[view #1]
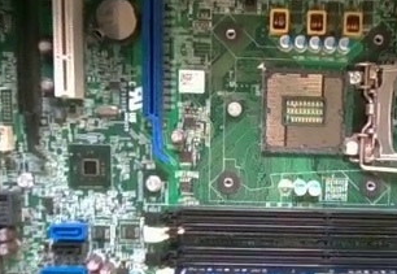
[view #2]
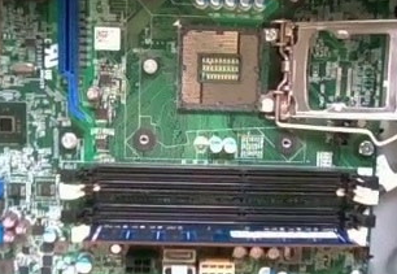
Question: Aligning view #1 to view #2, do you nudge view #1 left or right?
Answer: Left

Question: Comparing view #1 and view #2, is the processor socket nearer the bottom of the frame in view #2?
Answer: No

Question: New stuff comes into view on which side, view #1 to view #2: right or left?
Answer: Right

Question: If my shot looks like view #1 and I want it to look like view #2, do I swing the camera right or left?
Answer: Right

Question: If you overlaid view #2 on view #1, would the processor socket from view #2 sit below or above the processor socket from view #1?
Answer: Above

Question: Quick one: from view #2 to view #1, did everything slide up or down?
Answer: Down

